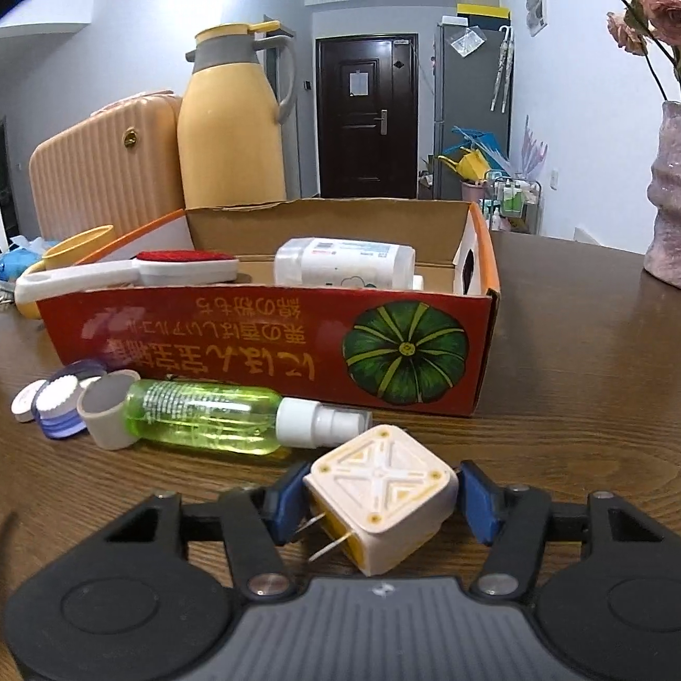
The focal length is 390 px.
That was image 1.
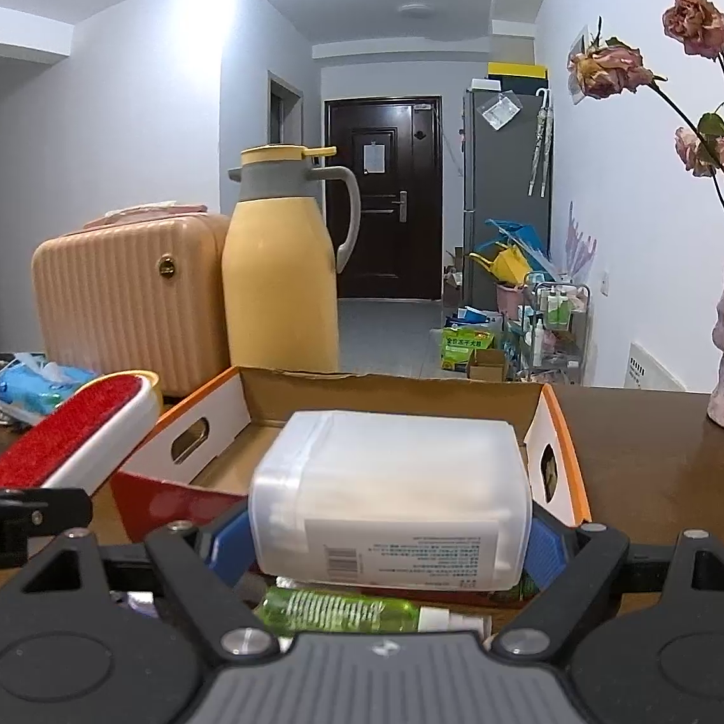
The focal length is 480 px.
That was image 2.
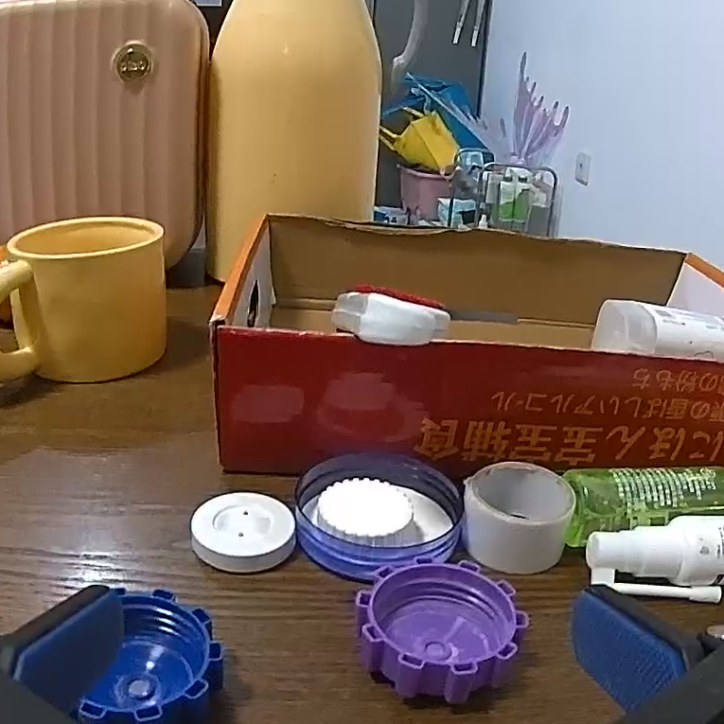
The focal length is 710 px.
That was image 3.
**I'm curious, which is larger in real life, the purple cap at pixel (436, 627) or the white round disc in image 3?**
the purple cap

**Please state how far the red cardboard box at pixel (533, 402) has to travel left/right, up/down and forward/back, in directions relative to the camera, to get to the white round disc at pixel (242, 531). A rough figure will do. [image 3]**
0.12 meters left / 0.05 meters down / 0.03 meters back

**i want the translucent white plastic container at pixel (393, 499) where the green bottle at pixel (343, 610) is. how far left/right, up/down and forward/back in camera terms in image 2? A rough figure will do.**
0.03 meters left / 0.09 meters down / 0.12 meters forward

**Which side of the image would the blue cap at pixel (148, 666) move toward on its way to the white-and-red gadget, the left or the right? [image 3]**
right

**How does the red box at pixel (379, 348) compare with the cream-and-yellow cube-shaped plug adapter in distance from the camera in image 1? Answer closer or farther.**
farther

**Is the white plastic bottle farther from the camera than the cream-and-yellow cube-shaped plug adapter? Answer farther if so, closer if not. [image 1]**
farther

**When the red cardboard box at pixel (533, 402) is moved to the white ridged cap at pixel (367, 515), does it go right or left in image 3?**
left

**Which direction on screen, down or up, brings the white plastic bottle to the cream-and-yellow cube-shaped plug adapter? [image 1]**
down

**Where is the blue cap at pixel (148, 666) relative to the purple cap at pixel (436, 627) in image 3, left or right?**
left

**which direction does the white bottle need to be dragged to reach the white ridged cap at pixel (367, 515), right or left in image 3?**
left

